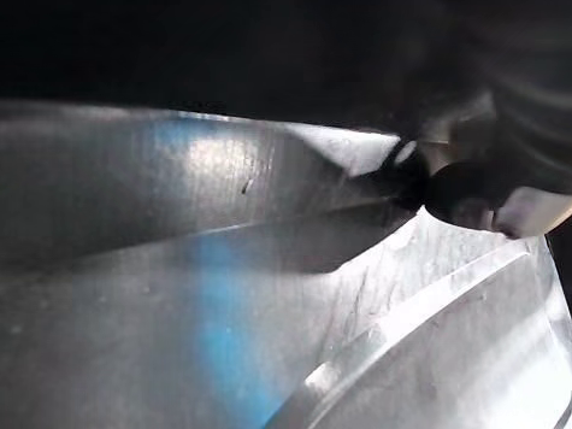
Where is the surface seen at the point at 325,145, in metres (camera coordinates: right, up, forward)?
(0.009, 0.016, 0.085)

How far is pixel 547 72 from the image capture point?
0.064 meters

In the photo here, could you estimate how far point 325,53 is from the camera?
0.071 m

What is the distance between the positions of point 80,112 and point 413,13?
0.052m

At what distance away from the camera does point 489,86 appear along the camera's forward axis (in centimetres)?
7.7

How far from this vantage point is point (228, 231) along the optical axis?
0.259 feet

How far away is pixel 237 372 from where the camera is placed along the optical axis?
0.071m

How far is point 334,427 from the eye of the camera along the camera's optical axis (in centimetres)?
7.8

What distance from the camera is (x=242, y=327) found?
0.249 ft

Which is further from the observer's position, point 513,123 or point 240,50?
point 513,123

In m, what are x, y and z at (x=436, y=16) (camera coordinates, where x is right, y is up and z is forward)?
(0.024, 0.032, 0.058)

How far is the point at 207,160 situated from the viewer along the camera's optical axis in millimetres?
67

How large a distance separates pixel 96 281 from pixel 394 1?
0.225ft

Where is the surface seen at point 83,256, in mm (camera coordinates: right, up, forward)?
(-36, -8, 68)

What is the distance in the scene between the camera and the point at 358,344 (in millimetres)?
89

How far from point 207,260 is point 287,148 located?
2.8cm

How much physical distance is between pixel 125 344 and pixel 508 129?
0.094 m

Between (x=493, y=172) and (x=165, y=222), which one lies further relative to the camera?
(x=493, y=172)

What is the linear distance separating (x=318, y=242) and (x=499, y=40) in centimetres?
5.3

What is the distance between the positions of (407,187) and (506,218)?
27mm

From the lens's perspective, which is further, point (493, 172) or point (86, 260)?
point (493, 172)
